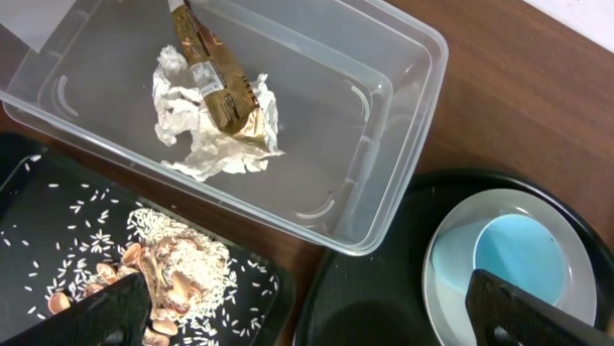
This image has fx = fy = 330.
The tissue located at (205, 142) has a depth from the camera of 267 millimetres.
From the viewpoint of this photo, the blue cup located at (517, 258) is 278 millimetres away.
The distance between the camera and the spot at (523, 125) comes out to 380 millimetres.
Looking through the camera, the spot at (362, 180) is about 322 millimetres away.
